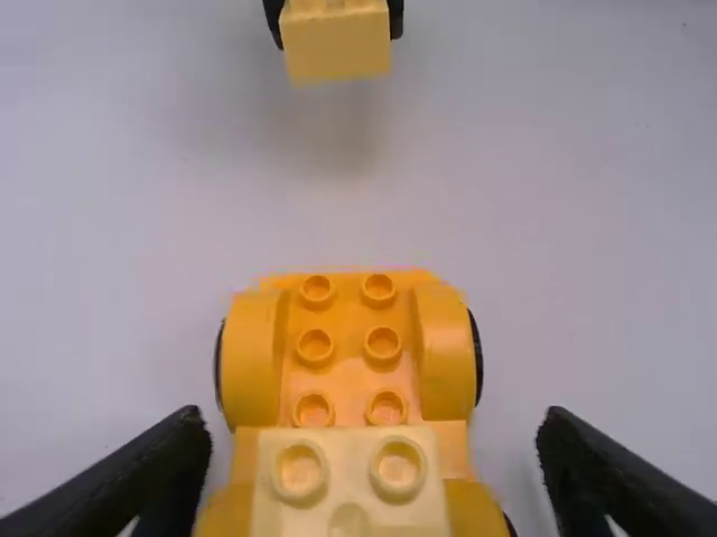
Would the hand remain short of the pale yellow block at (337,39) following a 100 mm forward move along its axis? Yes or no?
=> no
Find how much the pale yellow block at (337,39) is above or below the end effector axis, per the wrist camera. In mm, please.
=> up by 78
